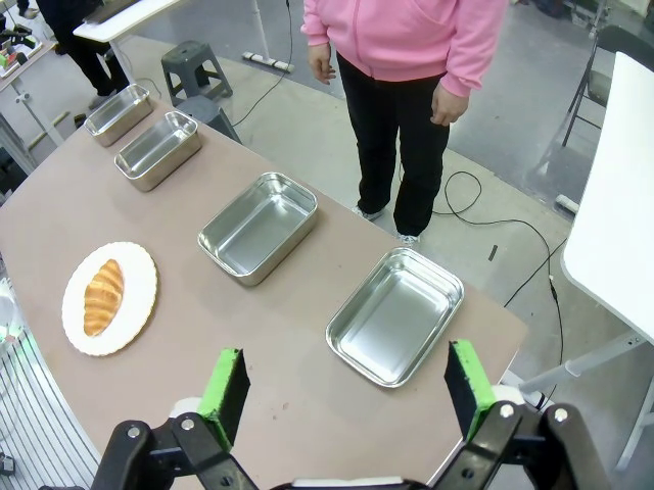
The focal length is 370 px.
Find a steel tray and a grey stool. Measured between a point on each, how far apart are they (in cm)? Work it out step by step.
Steel tray: at (391, 322), depth ≈ 54.0 cm
Grey stool: at (185, 60), depth ≈ 203.7 cm
Gap across the image ≈ 167.7 cm
Depth gap = 203.7 − 54.0 = 149.7 cm
Total distance = √(gap across the image² + depth gap²) = √(167.7² + 149.7²) = 224.8 cm
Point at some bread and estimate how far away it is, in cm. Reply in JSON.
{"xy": [103, 295], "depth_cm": 55.4}
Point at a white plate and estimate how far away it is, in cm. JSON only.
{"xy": [135, 260], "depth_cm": 61.8}
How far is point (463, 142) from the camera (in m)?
1.93
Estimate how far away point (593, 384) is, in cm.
120.5
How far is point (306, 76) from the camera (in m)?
2.39
